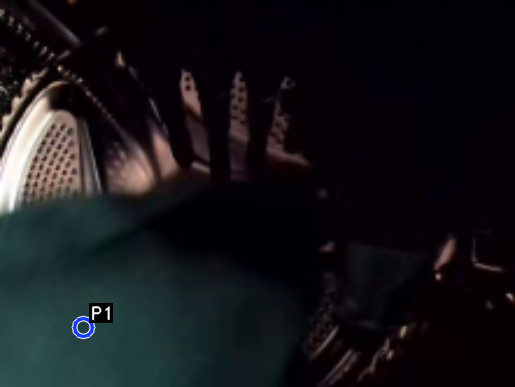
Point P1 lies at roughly 0.074 m from the camera.
